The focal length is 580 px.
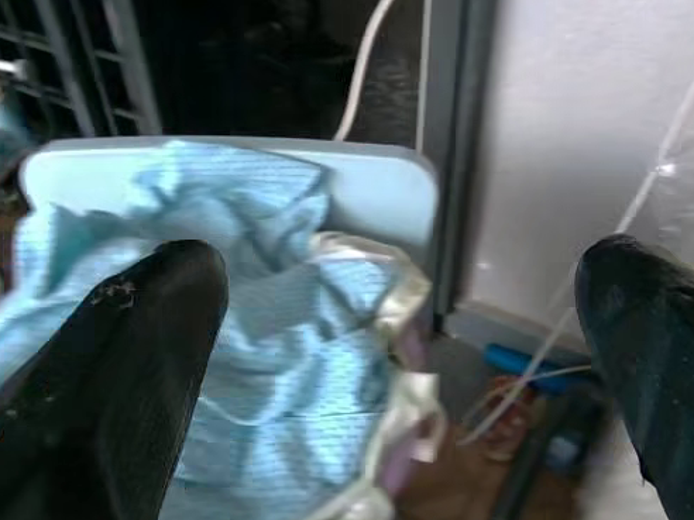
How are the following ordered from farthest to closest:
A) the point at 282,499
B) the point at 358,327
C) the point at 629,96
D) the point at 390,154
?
1. the point at 629,96
2. the point at 390,154
3. the point at 358,327
4. the point at 282,499

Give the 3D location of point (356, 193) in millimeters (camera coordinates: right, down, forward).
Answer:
(8, -58, 493)

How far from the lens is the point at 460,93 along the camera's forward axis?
0.814 metres

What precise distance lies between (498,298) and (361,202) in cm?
58.0

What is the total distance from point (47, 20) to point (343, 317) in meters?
1.044

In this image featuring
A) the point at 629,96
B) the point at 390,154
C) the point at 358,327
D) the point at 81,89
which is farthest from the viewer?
the point at 81,89

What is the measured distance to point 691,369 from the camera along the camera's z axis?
7.0cm

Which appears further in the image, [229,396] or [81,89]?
[81,89]

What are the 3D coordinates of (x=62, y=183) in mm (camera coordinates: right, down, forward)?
(-250, -68, 511)

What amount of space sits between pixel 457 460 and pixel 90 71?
3.418ft

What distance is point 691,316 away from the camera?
0.231 ft

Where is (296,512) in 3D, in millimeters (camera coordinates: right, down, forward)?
(-26, 130, 302)

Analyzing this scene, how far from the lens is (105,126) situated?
4.150 feet

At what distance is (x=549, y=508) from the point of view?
880 millimetres

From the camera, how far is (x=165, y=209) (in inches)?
19.34

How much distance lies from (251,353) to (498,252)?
67.1 cm

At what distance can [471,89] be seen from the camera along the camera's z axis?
2.668 ft

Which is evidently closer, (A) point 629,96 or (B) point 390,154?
(B) point 390,154

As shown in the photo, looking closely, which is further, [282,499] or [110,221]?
[110,221]

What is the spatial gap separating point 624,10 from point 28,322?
0.705m

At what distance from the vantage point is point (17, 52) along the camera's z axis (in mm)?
1222

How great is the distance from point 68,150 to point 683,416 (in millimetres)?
534

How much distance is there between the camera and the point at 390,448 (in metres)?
0.334
